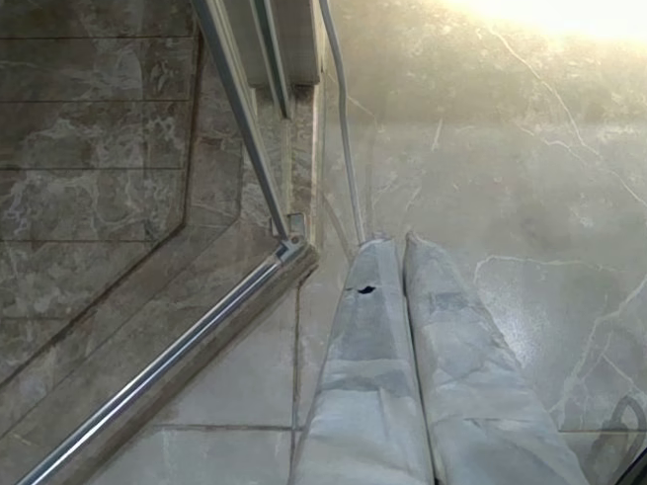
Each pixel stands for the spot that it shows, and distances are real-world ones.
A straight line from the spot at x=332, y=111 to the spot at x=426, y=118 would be 10 centimeters long.
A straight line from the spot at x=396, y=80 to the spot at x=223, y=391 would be 36 centimeters long.
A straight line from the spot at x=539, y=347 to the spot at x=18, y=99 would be 57 centimeters long.
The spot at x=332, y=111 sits 66 centimeters from the camera.
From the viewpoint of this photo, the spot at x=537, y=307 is 61 centimeters away.
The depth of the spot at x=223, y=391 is 58 centimeters.
